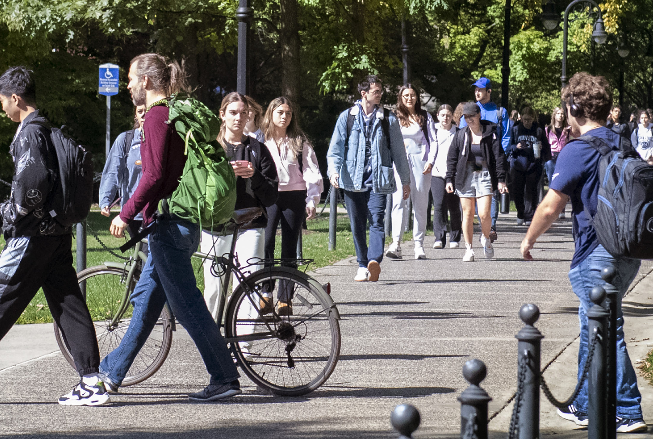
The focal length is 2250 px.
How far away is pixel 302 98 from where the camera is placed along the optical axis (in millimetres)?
65998

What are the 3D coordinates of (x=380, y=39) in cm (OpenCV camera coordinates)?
(111, -375, 4686)

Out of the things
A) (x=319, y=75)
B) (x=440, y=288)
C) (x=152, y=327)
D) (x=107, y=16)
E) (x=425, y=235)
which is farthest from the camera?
(x=319, y=75)

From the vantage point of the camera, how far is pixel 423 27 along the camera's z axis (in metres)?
72.7

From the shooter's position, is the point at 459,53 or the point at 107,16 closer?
the point at 107,16

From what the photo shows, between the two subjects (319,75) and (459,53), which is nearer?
(319,75)

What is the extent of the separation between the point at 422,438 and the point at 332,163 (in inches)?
458

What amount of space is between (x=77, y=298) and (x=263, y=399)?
121 cm

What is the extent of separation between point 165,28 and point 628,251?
3641 cm

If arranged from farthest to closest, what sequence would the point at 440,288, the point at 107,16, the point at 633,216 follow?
the point at 107,16 → the point at 440,288 → the point at 633,216

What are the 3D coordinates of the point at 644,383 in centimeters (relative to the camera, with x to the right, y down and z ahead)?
(194, 100, 1376)

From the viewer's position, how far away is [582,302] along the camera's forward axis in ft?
37.6

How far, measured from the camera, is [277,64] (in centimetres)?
6643

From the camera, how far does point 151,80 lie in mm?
12311

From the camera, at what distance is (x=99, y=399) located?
12291 millimetres

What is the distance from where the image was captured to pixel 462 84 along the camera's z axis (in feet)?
252

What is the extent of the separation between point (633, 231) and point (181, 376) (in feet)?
14.1

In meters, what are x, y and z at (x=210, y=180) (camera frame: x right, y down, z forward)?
(-0.63, -0.21, 12.14)

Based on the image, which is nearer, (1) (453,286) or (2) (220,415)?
(2) (220,415)

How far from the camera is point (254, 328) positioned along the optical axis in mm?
12808

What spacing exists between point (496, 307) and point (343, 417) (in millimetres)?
8284

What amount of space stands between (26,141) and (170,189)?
0.83 m

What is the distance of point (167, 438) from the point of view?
10.9 meters
